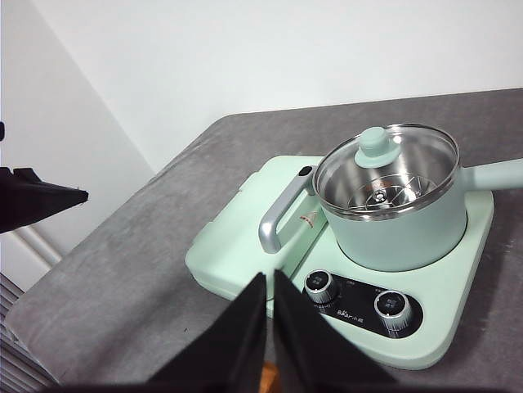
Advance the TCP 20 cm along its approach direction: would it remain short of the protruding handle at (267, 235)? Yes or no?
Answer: Yes.
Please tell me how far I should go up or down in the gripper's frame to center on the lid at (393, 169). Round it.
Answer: 5 cm down.
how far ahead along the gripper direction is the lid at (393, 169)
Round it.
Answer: 28 cm.
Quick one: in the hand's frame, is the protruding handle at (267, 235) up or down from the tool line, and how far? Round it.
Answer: 14 cm down.
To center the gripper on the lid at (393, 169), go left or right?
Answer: Right.
